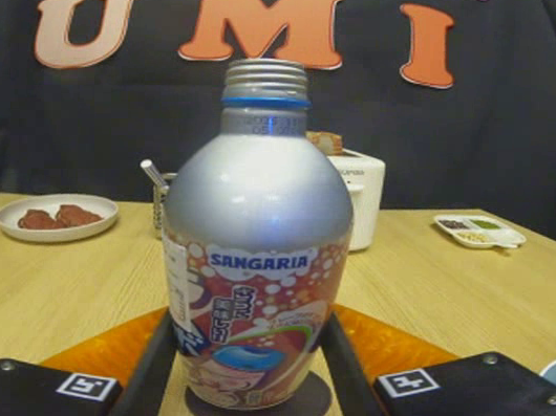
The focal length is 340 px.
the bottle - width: 2.3 in
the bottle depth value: 3.7 in
